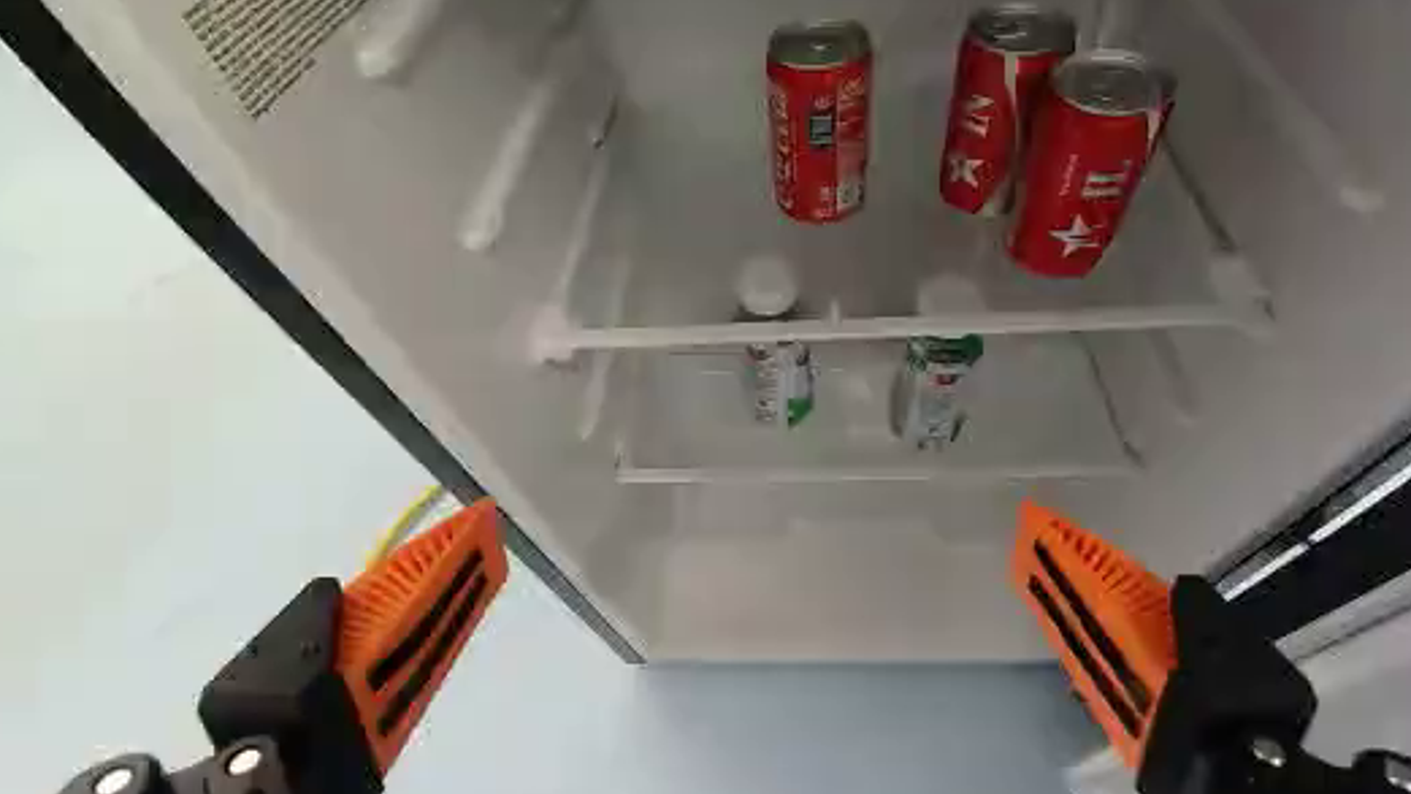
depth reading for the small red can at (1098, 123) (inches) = 11
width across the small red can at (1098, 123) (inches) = 2
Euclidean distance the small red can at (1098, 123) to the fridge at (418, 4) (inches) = 11
